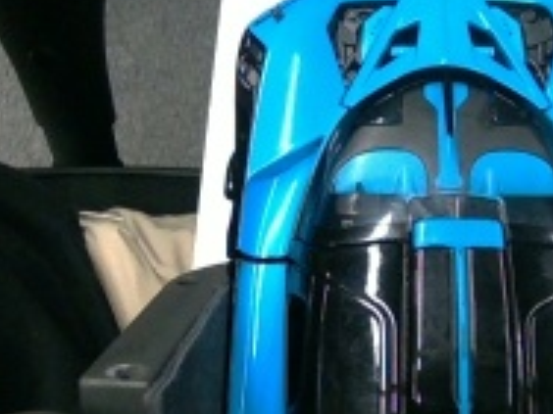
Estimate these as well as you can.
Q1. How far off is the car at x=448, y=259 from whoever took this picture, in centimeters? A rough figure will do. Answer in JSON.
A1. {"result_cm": 8}

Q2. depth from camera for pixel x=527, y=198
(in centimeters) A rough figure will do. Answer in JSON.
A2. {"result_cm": 8}

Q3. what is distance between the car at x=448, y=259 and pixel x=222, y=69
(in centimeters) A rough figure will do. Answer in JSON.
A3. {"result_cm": 29}

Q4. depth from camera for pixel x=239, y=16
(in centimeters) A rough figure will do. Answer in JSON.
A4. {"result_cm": 37}

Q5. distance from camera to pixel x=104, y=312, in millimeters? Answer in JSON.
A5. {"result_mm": 384}

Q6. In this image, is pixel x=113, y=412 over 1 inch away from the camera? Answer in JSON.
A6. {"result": true}

